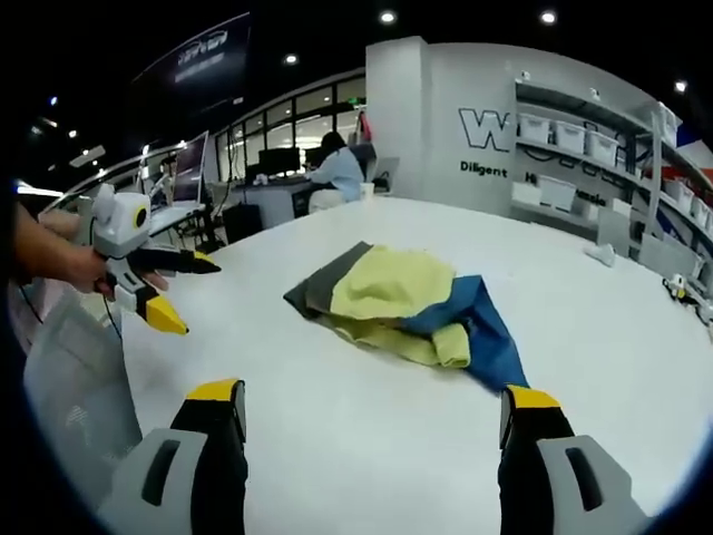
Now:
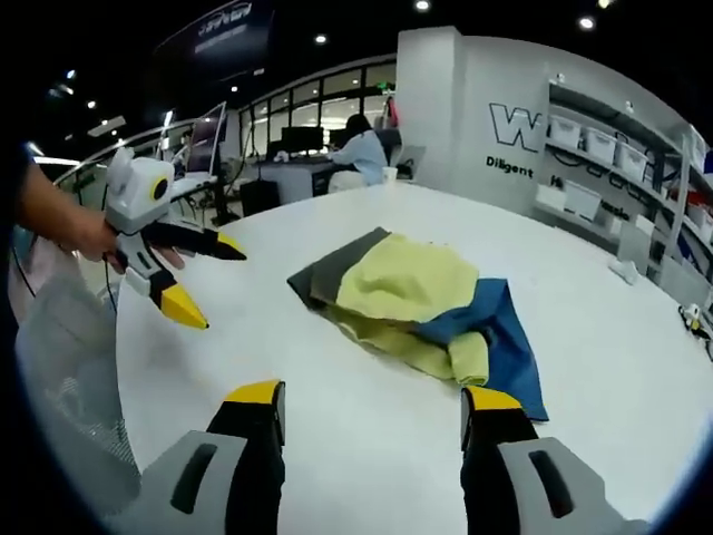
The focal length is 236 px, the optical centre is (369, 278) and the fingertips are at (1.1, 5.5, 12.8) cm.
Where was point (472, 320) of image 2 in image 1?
[452, 312]
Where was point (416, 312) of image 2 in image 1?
[400, 311]
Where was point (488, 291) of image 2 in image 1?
[464, 287]
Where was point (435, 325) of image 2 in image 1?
[420, 319]
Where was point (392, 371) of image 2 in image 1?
[385, 364]
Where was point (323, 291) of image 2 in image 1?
[318, 302]
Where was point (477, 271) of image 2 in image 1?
[453, 271]
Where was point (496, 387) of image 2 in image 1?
[480, 368]
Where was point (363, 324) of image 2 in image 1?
[357, 327]
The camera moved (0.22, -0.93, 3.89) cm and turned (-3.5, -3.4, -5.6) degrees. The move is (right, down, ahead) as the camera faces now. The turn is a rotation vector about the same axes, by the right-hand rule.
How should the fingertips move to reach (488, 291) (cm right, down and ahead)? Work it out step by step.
In image 1: (464, 287)
Lens distortion: small
With the camera's turn undone = (464, 287) rotated by (3.5, 3.4, 5.6) degrees = (480, 283)
Shift in x = 480 - 488 = -8 px, too small to triangulate
Depth ≈ 28.9 cm
Right of the camera ≈ 15.9 cm
Down from the camera ≈ 1.8 cm
Offset = (right, down, depth) - fingertips = (15.9, 1.8, 28.9) - (1.1, 5.5, 12.8) = (14.8, -3.7, 16.1) cm
Between the fingers? no
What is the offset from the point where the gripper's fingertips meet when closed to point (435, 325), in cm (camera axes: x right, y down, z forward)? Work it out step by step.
In image 1: (420, 319)
Lens distortion: small
With the camera's turn undone = (420, 319) rotated by (3.5, 3.4, 5.6) degrees = (431, 310)
Shift in y = 310 - 325 = -15 px
Pixels from centre = 310 - 278 = 32 px
Depth = (focal length * move down - pixels from centre * move ahead) / shift = (236 * (-0.93) - 32 * 3.89) / (-15) = (-219.48 - 124.48) / (-15) = -343.96 / (-15) = 22.9 cm
Right of the camera ≈ 6.7 cm
Down from the camera ≈ 4.8 cm
Offset = (right, down, depth) - fingertips = (6.7, 4.8, 22.9) - (1.1, 5.5, 12.8) = (5.6, -0.7, 10.1) cm
Between the fingers? no
